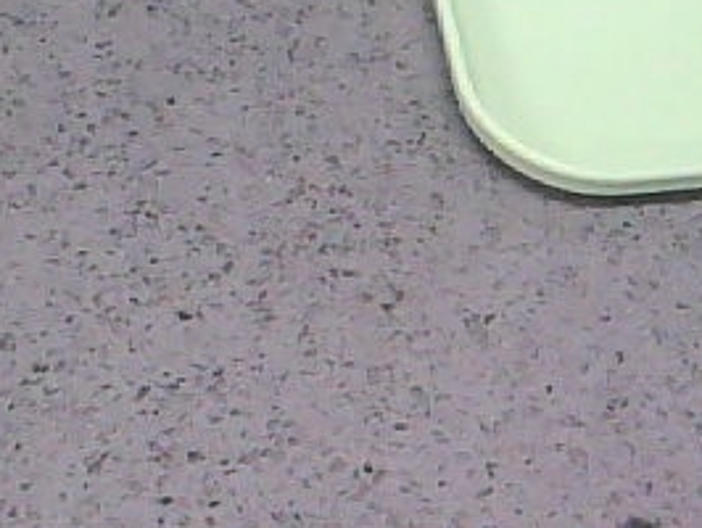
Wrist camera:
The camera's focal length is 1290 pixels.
<question>What is the distance between the camera and the point at (167,246)? Reply in plain English.</question>
<answer>About 11.4 in.</answer>
<question>What's the range from the camera to the point at (418,463)? Reply in plain English.</question>
<answer>About 10.4 in.</answer>
<question>What's the distance from my viewpoint to the point at (312,104)? Reply in plain English.</question>
<answer>That's 12.4 in.</answer>
<question>Estimate the distance from the camera to the point at (172,130). Reply in plain English.</question>
<answer>It's about 12.1 in away.</answer>
<question>Please tell me the depth of the point at (418,286) as seen from the camera. Reply in plain English.</question>
<answer>Roughly 11.3 in.</answer>
<question>What distance is the point at (452,88) from the camera at? Reply in plain English.</question>
<answer>That's 12.2 in.</answer>
<question>Depth to the point at (180,508), please. Reply in plain English.</question>
<answer>10.1 in or so.</answer>
